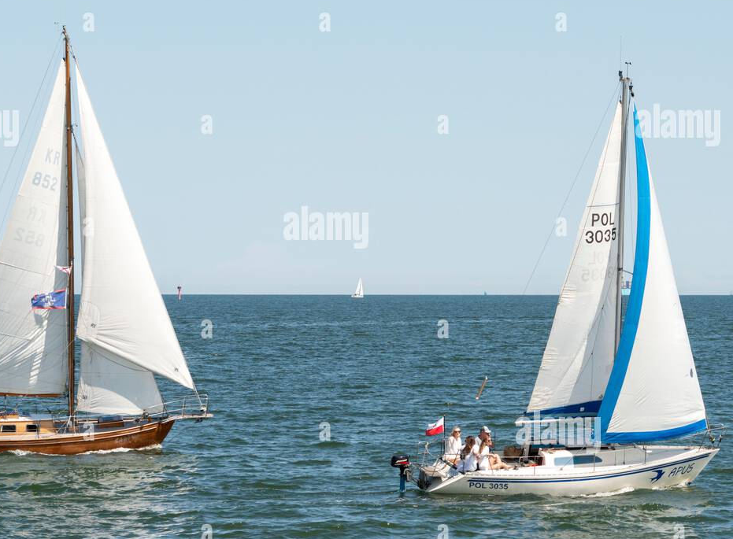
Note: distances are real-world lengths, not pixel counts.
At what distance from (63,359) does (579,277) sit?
19266 millimetres

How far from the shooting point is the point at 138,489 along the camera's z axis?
112 feet

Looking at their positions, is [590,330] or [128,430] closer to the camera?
[590,330]

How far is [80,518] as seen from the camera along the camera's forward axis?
100 feet

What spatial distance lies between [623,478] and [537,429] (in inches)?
123

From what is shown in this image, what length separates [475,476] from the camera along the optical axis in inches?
1270

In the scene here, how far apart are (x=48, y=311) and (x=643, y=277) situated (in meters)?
21.2

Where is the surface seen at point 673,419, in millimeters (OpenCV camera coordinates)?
(9243, 4531, 33049)

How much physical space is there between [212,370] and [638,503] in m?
50.5

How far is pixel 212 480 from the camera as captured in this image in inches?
1434

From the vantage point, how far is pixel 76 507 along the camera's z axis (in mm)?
31831

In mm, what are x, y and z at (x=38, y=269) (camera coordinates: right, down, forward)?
(-12047, 1, 39358)

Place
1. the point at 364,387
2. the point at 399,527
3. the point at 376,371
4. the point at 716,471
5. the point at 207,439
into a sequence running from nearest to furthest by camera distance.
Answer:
1. the point at 399,527
2. the point at 716,471
3. the point at 207,439
4. the point at 364,387
5. the point at 376,371

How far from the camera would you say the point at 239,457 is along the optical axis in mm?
41073

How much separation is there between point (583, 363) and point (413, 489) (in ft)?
21.4

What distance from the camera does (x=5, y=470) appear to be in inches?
1440

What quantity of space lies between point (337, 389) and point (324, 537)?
117 ft

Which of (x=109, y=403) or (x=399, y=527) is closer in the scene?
(x=399, y=527)

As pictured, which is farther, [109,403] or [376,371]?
[376,371]

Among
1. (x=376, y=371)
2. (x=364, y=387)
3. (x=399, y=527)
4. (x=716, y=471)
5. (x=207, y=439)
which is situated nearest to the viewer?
(x=399, y=527)

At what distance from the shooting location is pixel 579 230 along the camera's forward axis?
3276 cm

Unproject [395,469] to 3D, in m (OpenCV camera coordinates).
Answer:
(1.01, 6.99, 37.98)

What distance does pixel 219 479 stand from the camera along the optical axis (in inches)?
1442
